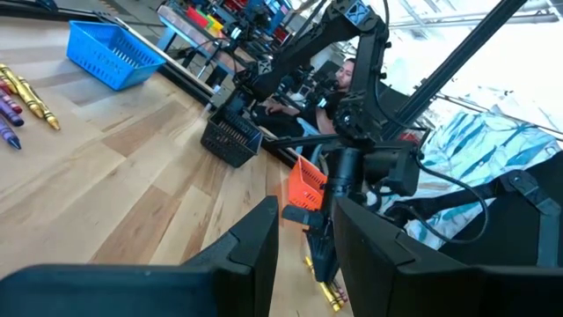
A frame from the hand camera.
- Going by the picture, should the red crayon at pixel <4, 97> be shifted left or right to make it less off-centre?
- right
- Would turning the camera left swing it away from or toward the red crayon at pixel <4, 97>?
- toward
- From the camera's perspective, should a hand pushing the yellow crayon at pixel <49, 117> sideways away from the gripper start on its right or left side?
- right
